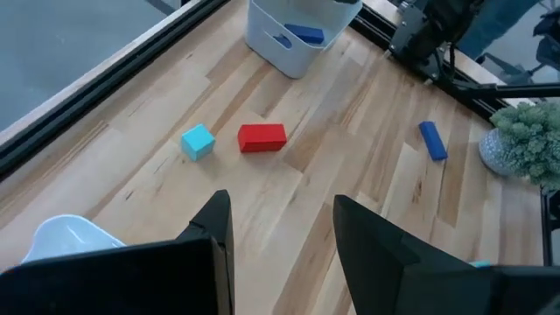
Question: If the purple-blue block at column 436, row 149 were pushed sideways until it fit snugly against the teal block at column 197, row 139, which way would it travel in the photo, right or left?
Answer: Left

Question: In this photo, which edge of the teal block at column 197, row 139 faces toward the purple-blue block at column 436, row 149: left or right?
Answer: Right

